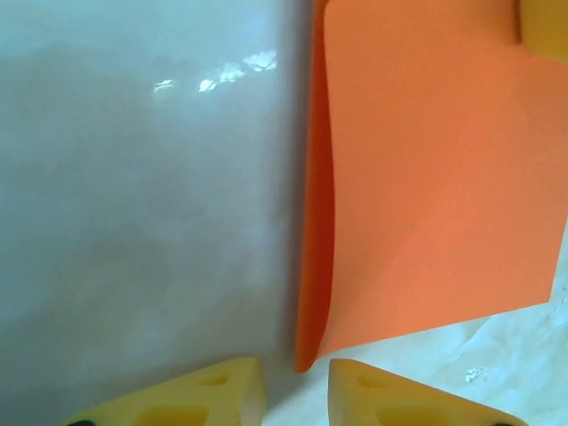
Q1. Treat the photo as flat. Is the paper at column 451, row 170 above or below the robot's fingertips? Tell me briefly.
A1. The paper at column 451, row 170 appears above the robot's fingertips in the photo.

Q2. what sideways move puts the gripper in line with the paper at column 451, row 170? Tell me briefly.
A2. Best guess: 0.039 meters to the right.

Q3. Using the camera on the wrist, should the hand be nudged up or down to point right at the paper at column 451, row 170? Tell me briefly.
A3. Up, toward the paper at column 451, row 170.

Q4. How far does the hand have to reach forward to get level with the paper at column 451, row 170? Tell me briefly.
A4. Estimated 0.033 meters.

